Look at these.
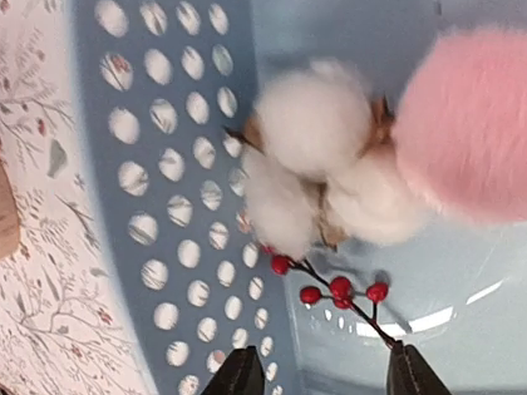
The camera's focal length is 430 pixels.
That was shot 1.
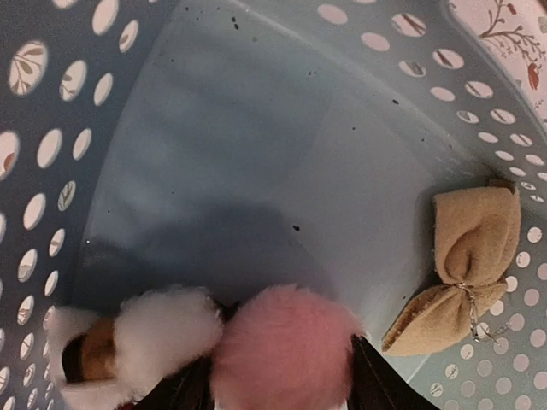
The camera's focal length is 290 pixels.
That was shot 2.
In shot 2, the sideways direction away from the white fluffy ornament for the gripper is right.
